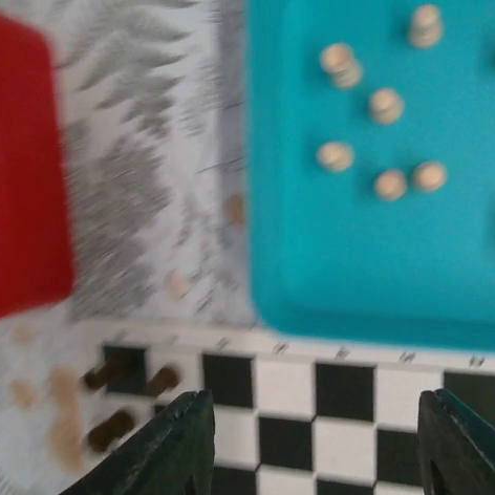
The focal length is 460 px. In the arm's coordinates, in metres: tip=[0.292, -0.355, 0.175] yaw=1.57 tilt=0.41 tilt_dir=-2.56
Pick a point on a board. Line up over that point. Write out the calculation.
Board: pixel (315, 399)
Spot straight below the gripper: (383, 282)
Error right in the picture ≈ -0.041 m
Error up in the picture ≈ -0.072 m
Picture right, in the arm's axes = (cos(yaw), sin(yaw)) = (cos(1.57), sin(1.57)) = (0.001, 1.000)
Picture up, in the arm's axes = (-sin(yaw), cos(yaw)) = (-1.000, 0.001)
Move = error right · picture right + error up · picture up = -0.041 · (0.001, 1.000) + (-0.072) · (-1.000, 0.001) = (0.072, -0.041) m
Target = tip + move = (0.292, -0.355) + (0.072, -0.041) = (0.364, -0.396) m
Distance to move = √(0.072² + (-0.041)²) = 0.083 m
Lined up already (within 0.02 m)? 0.083 ≥ 0.02, so no
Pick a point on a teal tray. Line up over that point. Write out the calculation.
Teal tray: pixel (407, 272)
Spot straight below the gripper: (383, 282)
Error right in the picture ≈ 0.014 m
Error up in the picture ≈ 0.006 m
Picture right, in the arm's axes = (cos(yaw), sin(yaw)) = (cos(1.57), sin(1.57)) = (0.001, 1.000)
Picture up, in the arm's axes = (-sin(yaw), cos(yaw)) = (-1.000, 0.001)
Move = error right · picture right + error up · picture up = 0.014 · (0.001, 1.000) + 0.006 · (-1.000, 0.001) = (-0.006, 0.014) m
Target = tip + move = (0.292, -0.355) + (-0.006, 0.014) = (0.286, -0.341) m
Distance to move = √((-0.006)² + 0.014²) = 0.015 m
Lined up already (within 0.02 m)? 0.015 < 0.02, so yes
